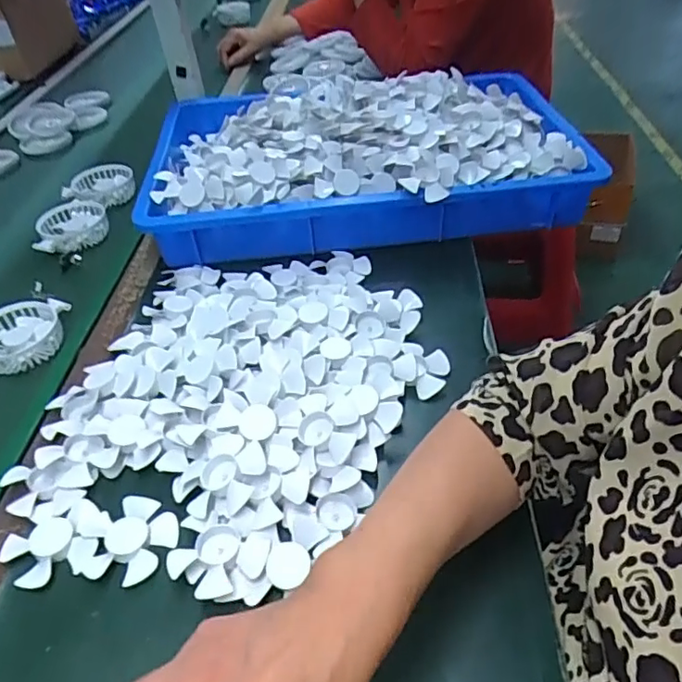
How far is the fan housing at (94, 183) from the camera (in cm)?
88.2
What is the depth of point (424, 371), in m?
0.55
